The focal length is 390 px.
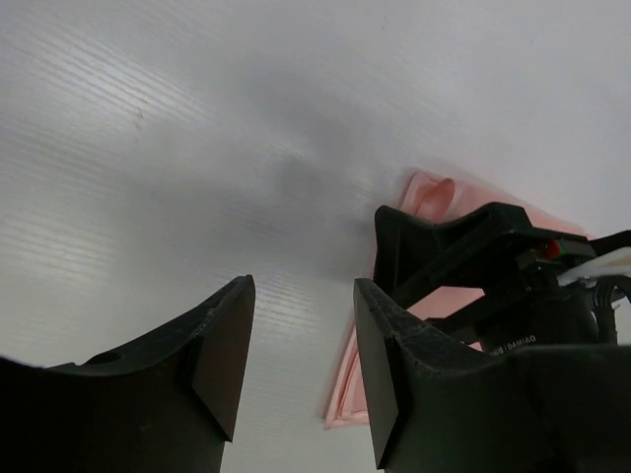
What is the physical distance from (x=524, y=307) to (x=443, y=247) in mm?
49

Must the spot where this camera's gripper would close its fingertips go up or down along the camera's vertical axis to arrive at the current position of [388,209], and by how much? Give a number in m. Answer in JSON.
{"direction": "up", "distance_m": 0.038}

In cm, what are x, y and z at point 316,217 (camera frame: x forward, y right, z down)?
(29.3, -0.1, -1.9)

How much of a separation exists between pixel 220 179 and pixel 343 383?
20.6cm

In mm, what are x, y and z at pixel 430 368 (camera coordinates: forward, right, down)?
(61, 18, 20)

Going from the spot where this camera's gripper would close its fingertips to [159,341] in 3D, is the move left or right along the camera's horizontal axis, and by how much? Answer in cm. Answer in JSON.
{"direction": "left", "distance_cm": 2.9}

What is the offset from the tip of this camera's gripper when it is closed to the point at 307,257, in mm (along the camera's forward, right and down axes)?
(149, -3, -4)

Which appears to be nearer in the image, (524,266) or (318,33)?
(524,266)

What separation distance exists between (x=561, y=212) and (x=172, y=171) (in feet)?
1.232

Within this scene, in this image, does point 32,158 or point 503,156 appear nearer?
point 32,158

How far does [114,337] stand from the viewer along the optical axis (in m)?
0.256

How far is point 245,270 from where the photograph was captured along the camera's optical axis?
0.282 metres

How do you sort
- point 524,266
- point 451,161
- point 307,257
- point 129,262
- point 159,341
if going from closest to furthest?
1. point 159,341
2. point 524,266
3. point 129,262
4. point 307,257
5. point 451,161

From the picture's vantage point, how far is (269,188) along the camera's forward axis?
27.4cm

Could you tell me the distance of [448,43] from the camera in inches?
11.69

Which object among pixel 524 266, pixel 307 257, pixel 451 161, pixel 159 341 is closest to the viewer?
pixel 159 341

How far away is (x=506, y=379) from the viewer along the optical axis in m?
0.039

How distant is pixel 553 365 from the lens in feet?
0.109

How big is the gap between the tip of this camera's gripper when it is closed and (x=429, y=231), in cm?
9.9

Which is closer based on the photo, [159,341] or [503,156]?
[159,341]

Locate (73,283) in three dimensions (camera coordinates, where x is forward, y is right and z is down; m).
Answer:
(0.240, -0.154, 0.026)

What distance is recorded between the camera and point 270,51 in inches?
9.86

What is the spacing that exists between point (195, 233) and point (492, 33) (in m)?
0.281

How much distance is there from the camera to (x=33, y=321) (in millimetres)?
237

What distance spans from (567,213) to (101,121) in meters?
0.427

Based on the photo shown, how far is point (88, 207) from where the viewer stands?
233 mm

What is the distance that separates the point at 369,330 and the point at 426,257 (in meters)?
0.116
